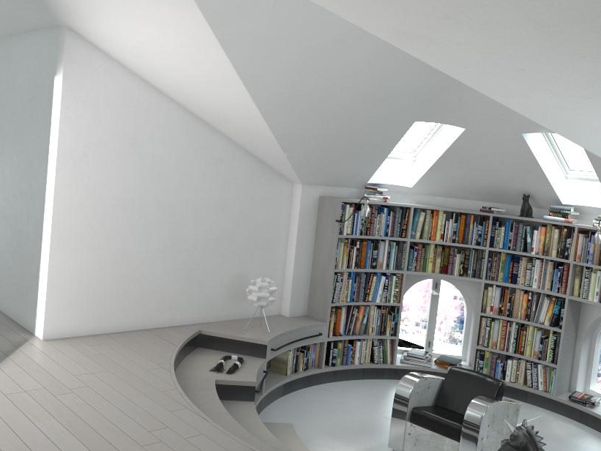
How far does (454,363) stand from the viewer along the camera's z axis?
758 cm

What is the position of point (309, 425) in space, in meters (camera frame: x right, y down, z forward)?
(0.08, 1.85, 6.04)

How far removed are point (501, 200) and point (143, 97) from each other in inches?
167

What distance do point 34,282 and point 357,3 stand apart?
3.95 metres

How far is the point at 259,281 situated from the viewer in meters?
6.45

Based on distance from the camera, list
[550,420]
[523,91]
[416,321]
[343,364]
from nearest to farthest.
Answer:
[523,91] < [550,420] < [343,364] < [416,321]

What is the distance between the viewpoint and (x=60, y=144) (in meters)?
5.41

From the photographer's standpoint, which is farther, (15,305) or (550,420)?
(550,420)

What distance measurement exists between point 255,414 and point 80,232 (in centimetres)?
214

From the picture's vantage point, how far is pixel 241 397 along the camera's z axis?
18.2 ft

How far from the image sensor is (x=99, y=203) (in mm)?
5710

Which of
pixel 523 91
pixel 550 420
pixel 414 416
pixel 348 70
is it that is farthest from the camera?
pixel 550 420

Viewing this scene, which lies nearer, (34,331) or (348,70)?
(348,70)

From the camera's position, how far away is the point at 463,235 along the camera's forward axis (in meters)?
7.51

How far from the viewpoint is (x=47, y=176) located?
554 cm

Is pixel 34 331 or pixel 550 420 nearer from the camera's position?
pixel 34 331

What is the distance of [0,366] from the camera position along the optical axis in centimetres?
485

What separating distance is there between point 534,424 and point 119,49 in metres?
5.34

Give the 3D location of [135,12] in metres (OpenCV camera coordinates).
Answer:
(-1.13, -1.46, 4.45)

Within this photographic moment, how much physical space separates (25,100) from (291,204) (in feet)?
9.29

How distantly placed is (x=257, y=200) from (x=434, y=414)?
9.25 feet

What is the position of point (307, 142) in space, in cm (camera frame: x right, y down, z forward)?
(7, -79, 613)

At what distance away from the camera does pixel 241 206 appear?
22.0 feet
